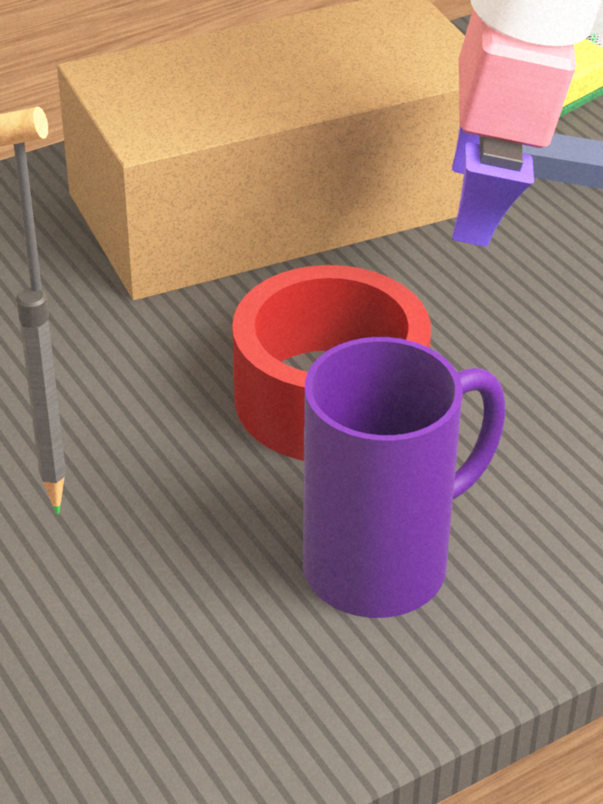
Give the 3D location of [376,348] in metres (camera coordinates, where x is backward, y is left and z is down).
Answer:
(-0.754, -0.033, -0.023)

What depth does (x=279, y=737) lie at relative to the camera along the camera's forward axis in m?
0.725

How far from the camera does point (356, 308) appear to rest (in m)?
0.893

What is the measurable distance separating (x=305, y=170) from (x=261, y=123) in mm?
37

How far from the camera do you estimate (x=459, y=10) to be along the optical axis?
272.1cm

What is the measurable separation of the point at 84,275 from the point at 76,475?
0.524ft

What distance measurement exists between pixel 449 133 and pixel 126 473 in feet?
0.905

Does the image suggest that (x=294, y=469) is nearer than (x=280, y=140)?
Yes

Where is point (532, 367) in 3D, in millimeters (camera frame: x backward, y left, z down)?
(-906, -121, -18)

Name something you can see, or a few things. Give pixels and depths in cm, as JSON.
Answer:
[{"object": "box", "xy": [264, 140], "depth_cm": 91.4}, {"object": "pencil", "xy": [42, 390], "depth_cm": 61.6}]

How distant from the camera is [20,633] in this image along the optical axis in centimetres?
76.7

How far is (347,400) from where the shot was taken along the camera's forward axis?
76.9 centimetres

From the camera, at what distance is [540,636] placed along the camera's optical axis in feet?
2.519

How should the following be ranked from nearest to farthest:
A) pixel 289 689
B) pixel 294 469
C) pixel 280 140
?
pixel 289 689 → pixel 294 469 → pixel 280 140

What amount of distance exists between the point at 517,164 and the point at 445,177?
0.595 feet

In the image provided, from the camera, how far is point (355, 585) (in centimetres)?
76.3

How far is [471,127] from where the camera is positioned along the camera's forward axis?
2.641 ft

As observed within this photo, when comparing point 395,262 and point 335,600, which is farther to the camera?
point 395,262
